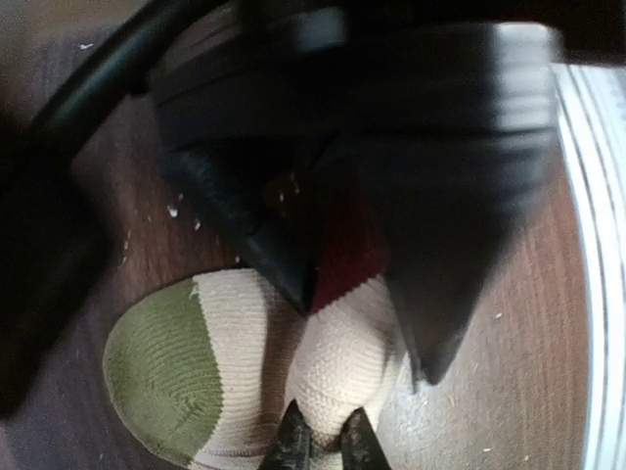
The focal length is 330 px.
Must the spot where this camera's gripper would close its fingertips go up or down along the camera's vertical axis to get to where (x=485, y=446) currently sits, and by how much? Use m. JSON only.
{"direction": "down", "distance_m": 0.040}

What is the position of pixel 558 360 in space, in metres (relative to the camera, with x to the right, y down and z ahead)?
(0.124, 0.060, 0.134)

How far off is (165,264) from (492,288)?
130 millimetres

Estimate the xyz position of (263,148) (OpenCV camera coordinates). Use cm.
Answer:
(-1.4, -2.3, 7.7)

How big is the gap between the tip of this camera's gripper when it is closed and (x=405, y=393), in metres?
0.04

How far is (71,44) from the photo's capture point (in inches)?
4.14

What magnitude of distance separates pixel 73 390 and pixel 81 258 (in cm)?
5.0

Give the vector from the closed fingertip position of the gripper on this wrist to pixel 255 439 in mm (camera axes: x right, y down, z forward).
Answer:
(-23, 11, 2)

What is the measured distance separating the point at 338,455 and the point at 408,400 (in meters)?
0.05

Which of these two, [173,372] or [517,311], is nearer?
[173,372]

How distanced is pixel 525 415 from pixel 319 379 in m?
0.12

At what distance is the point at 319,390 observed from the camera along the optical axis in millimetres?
75

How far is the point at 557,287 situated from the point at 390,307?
120 mm

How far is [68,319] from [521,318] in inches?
7.46

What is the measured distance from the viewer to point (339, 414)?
0.07 meters

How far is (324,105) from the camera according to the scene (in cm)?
3.4

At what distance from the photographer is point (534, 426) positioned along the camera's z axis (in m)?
0.13

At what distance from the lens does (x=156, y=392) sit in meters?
0.09

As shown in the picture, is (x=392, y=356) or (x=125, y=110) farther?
(x=125, y=110)

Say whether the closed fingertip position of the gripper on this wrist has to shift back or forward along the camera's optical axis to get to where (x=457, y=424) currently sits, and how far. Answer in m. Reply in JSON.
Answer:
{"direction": "forward", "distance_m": 0.026}

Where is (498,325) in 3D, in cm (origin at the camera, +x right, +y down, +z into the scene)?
(7.8, 3.5, 12.8)

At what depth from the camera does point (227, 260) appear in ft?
0.36

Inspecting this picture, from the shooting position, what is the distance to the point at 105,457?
0.293 ft

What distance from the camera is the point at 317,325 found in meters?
0.08

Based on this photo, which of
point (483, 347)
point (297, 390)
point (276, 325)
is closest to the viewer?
point (297, 390)

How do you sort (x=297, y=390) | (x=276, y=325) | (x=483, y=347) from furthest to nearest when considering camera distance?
(x=483, y=347)
(x=276, y=325)
(x=297, y=390)

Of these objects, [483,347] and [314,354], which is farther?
[483,347]
